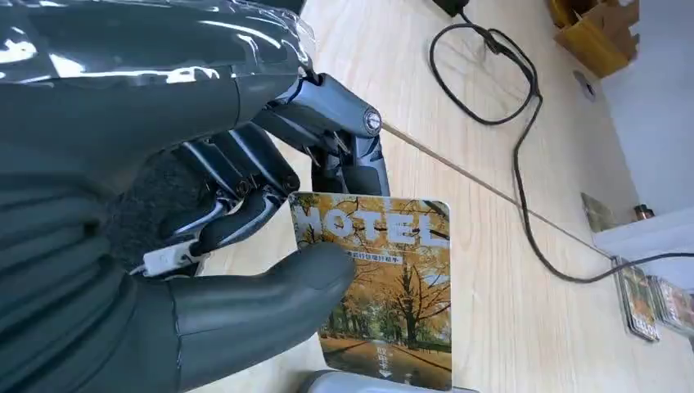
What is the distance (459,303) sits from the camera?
0.762 feet
